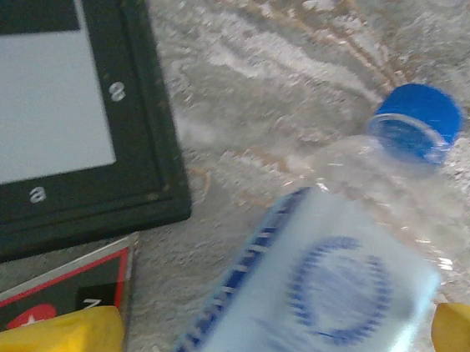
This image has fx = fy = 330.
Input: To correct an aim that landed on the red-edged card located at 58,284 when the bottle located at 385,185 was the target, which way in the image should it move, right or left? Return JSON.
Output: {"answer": "right"}
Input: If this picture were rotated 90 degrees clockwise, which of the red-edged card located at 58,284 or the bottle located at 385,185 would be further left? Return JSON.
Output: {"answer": "the red-edged card"}
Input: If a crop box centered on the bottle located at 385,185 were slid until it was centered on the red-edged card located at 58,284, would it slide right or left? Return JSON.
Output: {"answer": "left"}
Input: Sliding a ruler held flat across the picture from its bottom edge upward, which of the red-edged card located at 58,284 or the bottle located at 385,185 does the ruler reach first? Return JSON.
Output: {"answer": "the red-edged card"}
